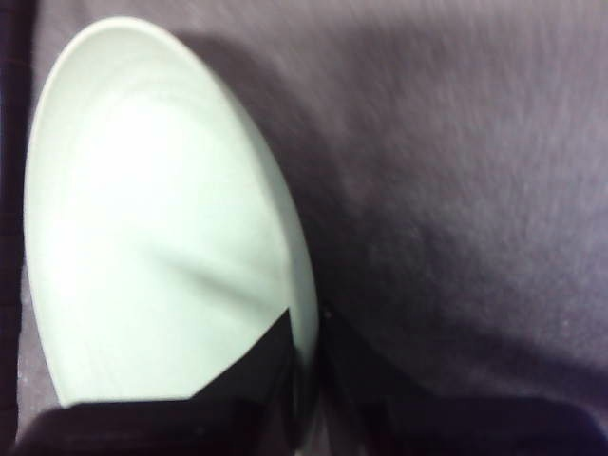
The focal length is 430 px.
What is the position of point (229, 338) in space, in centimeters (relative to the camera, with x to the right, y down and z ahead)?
(-3.2, 4.4, 17.1)

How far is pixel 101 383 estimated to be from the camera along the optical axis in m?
0.23

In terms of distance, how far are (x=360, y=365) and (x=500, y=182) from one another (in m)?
0.07

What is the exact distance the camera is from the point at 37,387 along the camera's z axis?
0.996ft

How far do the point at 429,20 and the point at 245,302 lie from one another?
0.12 m

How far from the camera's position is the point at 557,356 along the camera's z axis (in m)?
0.11

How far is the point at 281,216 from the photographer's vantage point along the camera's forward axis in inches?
5.40

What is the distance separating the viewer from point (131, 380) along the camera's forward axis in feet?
0.70

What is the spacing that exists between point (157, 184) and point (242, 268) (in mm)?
62

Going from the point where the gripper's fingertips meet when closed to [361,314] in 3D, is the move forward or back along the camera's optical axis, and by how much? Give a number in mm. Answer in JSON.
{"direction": "forward", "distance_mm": 25}

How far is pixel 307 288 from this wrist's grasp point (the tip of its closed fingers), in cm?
1.3

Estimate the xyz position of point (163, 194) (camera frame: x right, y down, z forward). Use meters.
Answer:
(-0.065, -0.015, 0.190)

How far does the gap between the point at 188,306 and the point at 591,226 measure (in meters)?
0.15

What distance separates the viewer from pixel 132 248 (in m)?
0.21

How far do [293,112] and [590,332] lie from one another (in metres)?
0.12

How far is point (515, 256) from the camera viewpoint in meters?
0.12

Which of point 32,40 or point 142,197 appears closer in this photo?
point 142,197

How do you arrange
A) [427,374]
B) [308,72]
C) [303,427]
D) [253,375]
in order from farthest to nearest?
[308,72] > [427,374] > [303,427] > [253,375]

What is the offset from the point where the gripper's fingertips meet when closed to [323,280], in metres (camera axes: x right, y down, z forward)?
(0.004, -0.011, 0.034)

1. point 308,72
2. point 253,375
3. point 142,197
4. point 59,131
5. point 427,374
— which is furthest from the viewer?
point 59,131

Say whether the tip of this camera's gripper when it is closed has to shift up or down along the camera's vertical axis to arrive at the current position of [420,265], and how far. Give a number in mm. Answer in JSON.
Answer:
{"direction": "up", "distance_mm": 18}

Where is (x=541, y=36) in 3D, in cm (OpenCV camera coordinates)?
(6.0, -5.0, 11.4)

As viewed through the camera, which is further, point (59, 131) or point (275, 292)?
point (59, 131)

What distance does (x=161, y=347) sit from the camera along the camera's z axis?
19.9 centimetres

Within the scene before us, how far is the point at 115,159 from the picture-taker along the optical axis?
0.21 m

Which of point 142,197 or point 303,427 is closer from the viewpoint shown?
point 303,427
